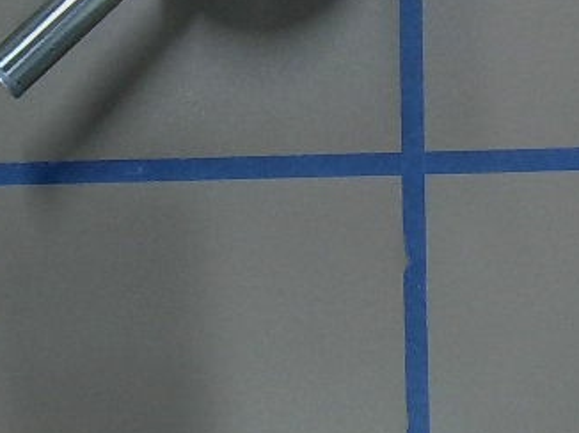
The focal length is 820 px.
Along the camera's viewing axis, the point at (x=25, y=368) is 35.2 cm out.
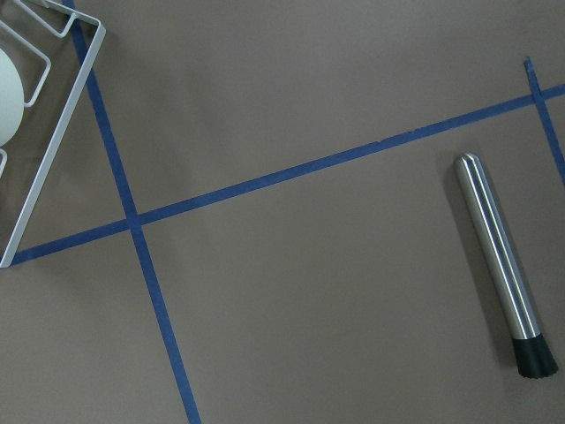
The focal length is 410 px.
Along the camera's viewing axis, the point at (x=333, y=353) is 37.2 cm out.
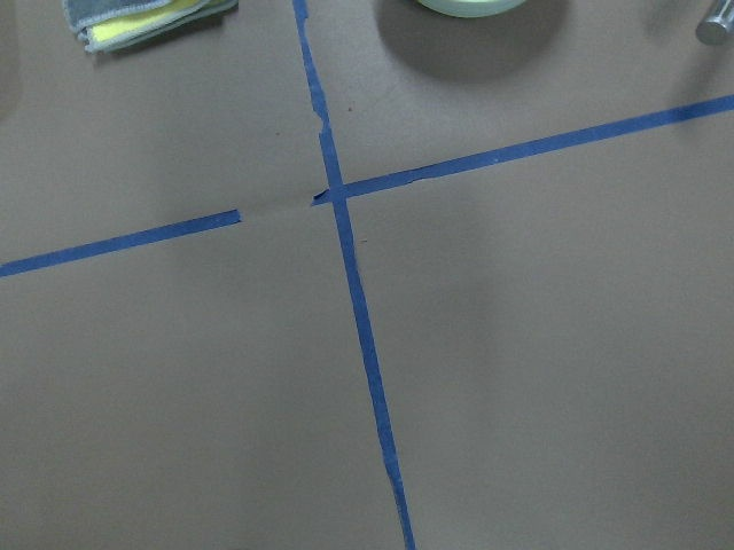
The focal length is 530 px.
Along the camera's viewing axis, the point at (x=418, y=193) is 36.8 cm out.
